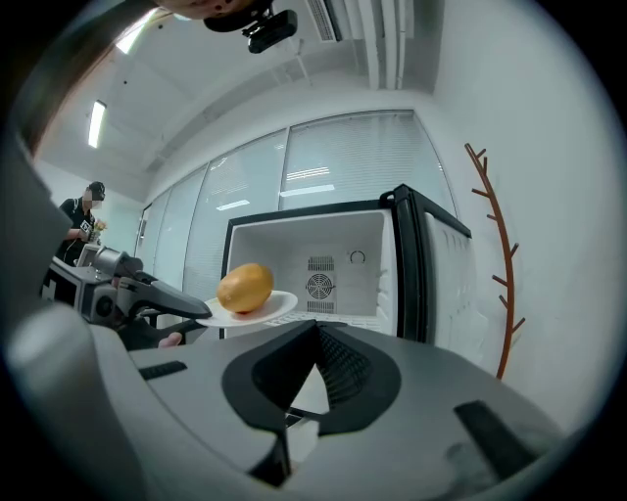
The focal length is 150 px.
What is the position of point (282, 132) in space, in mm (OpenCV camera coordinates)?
(-279, -1038, 1109)

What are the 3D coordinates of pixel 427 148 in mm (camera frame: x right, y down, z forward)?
(732, -647, 702)

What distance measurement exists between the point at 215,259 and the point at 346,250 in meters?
1.067

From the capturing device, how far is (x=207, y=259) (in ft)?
3.544

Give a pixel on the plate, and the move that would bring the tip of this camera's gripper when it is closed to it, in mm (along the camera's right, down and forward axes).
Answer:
(275,306), offset (-44, 25, 80)

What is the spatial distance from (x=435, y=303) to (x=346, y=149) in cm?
104.2

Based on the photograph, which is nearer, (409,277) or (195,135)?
(409,277)

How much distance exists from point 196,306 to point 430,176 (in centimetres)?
108.2

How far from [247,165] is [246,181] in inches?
7.36

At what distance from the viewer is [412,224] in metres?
0.192

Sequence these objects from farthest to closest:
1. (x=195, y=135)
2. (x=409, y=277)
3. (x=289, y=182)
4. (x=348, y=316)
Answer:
(x=195, y=135)
(x=289, y=182)
(x=348, y=316)
(x=409, y=277)

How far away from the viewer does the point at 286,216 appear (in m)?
0.304

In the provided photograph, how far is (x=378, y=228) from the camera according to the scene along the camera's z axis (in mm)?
292

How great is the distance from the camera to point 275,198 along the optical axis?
0.961 meters

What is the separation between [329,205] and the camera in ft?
0.919

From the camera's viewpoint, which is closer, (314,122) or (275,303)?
(275,303)

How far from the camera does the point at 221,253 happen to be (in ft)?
3.373

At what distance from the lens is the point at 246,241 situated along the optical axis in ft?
1.248
